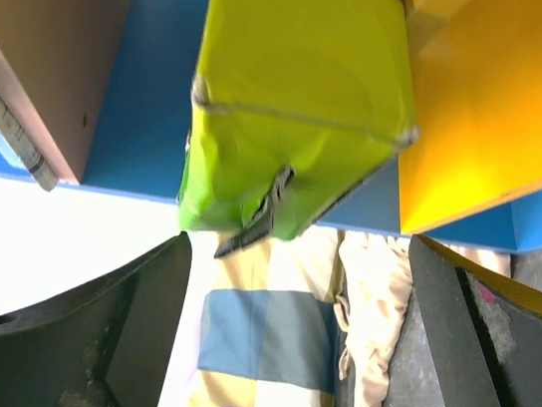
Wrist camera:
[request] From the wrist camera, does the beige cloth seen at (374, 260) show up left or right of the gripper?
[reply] Right
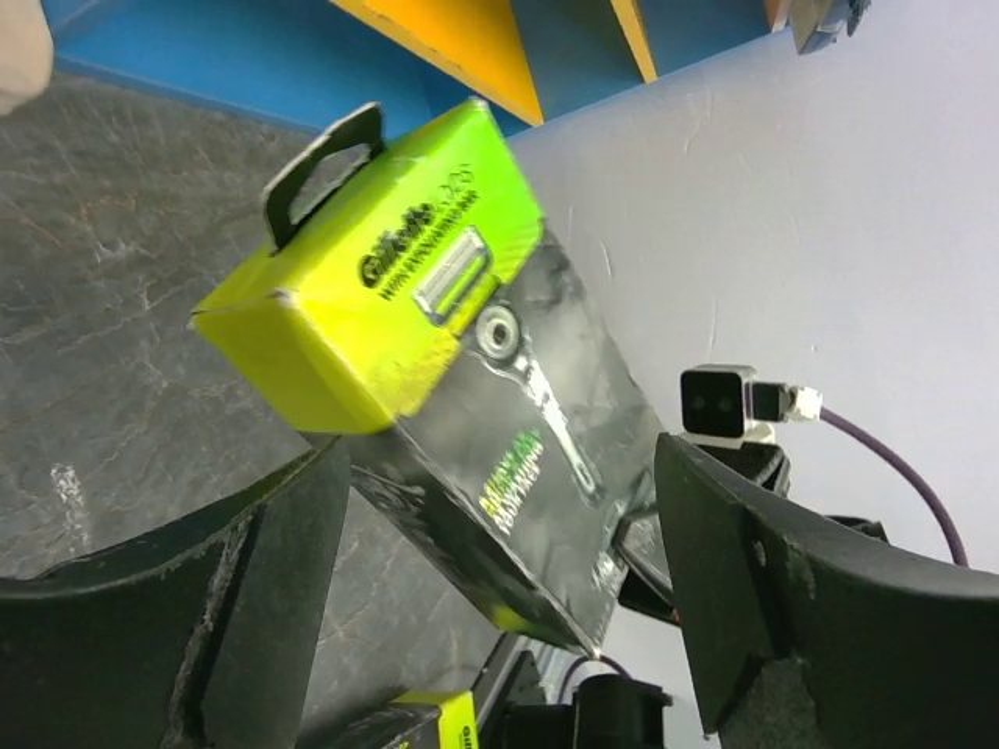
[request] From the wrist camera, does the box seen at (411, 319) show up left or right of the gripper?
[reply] Left
